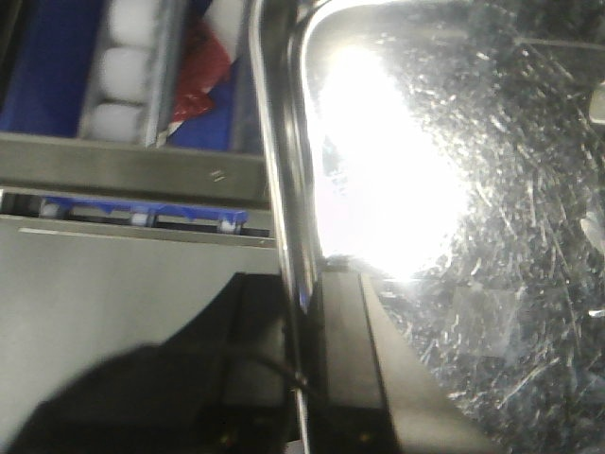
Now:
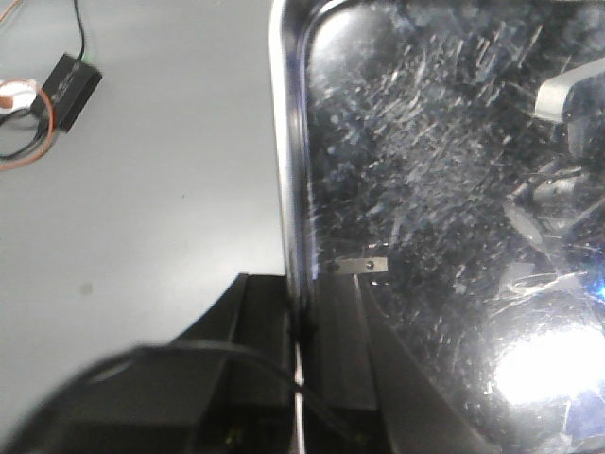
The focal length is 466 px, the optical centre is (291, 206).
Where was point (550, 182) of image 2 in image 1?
out of view
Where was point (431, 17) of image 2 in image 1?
out of view
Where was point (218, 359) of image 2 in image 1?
on the gripper
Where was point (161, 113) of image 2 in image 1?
hidden
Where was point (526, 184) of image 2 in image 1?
out of view
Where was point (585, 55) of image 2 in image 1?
out of view
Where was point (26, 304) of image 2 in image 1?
[34, 281]
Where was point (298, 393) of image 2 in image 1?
on the gripper
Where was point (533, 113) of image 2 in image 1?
out of view
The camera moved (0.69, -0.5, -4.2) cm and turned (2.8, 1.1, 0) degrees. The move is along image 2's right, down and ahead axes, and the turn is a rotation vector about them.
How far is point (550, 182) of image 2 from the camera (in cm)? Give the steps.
Same point in image 1: out of view, so can't triangulate
Estimated depth ~ 17.2 cm
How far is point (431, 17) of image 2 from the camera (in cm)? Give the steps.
Same point in image 1: out of view, so can't triangulate
Estimated depth ~ 15.9 cm
